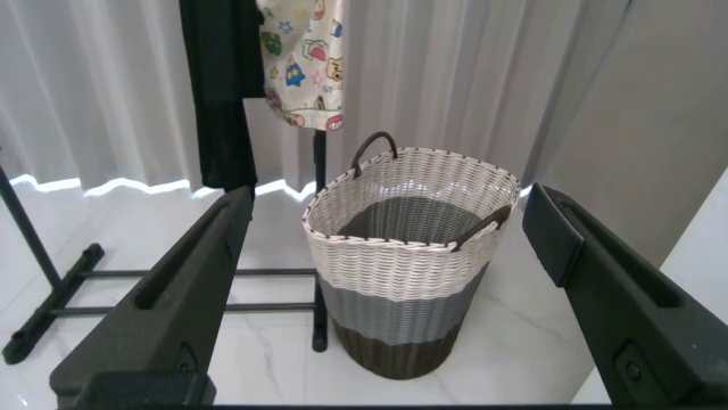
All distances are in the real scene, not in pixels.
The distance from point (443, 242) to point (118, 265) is 99.3 cm.
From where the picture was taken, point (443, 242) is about 106.6 cm away.
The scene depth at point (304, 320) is 104.2 cm.
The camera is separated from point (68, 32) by 116.6 cm.
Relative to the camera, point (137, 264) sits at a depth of 114.6 cm.
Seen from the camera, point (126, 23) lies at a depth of 116.6 cm.
